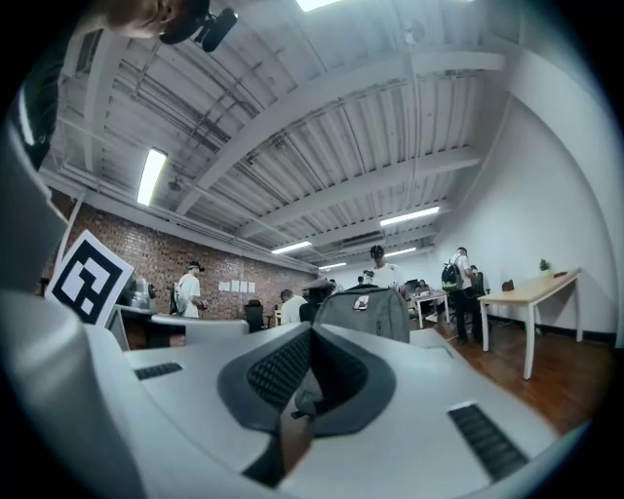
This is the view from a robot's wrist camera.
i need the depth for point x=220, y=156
About 1.42 metres.

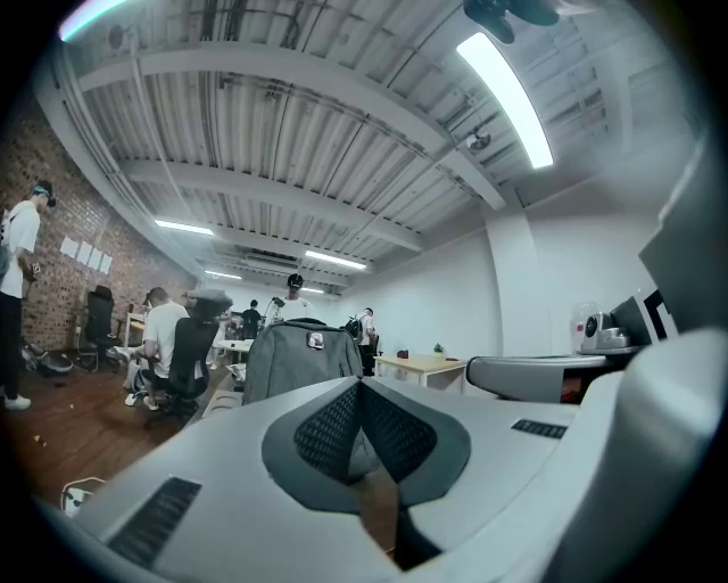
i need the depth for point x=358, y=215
About 2.58 metres.

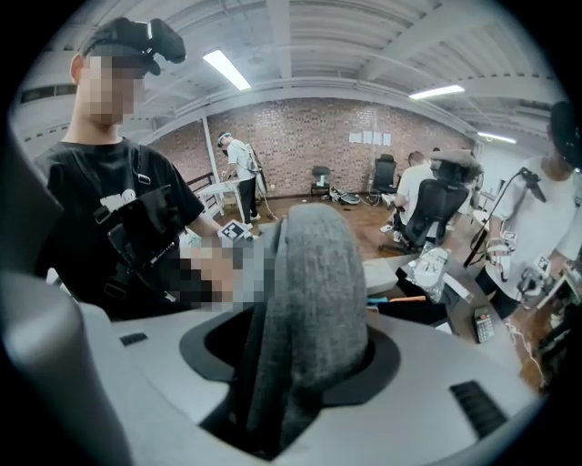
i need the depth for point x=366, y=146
About 2.77 metres.

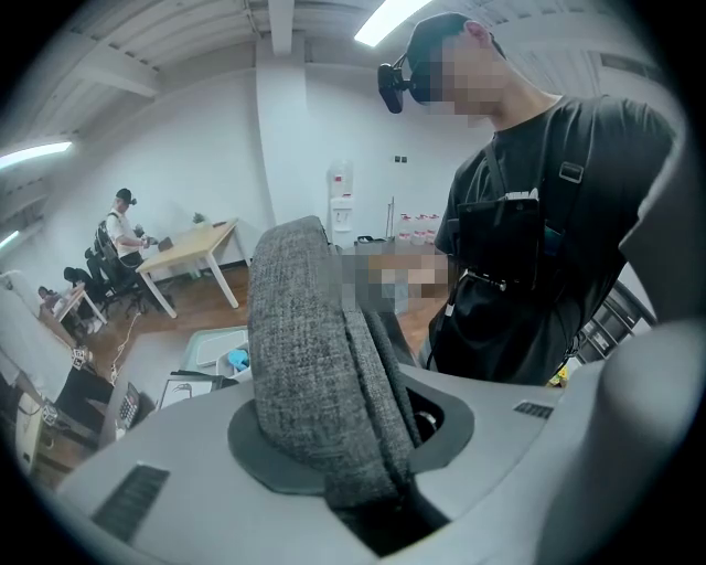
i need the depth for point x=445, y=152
About 2.21 metres.

